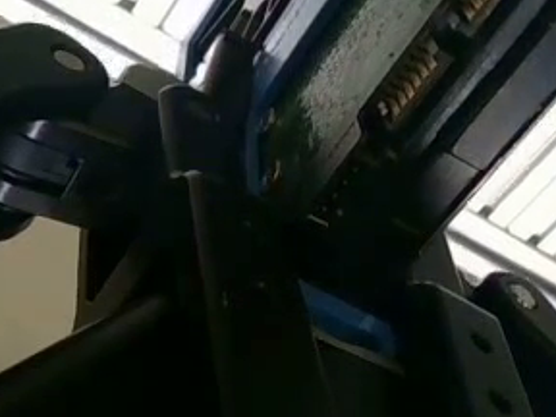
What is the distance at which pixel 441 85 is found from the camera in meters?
0.10

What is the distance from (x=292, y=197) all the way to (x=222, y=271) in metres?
0.03

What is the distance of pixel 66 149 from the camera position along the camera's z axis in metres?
0.10

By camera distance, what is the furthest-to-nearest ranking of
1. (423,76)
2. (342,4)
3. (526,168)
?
1. (526,168)
2. (342,4)
3. (423,76)

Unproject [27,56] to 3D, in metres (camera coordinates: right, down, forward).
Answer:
(-0.033, -0.020, 0.099)

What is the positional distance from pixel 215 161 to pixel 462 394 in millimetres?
45

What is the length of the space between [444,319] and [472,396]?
13mm

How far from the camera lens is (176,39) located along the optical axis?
0.38 meters

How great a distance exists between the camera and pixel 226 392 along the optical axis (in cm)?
6.8

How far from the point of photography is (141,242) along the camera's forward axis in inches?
3.80

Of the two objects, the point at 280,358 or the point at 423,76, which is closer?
the point at 280,358

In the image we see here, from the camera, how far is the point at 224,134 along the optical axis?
0.12 m

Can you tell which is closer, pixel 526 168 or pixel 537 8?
pixel 537 8

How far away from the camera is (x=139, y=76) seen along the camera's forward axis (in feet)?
0.39

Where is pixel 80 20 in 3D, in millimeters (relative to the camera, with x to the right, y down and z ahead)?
(-100, -95, 374)

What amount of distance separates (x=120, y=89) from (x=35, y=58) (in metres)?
0.02

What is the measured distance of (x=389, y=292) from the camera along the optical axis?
0.11 meters

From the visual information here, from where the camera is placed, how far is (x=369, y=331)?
102 mm

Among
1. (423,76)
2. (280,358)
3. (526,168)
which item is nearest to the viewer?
(280,358)

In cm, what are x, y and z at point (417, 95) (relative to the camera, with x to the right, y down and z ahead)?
(1.8, -1.4, 9.7)

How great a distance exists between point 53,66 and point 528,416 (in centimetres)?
7.3

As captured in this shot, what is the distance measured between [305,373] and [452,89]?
41 millimetres
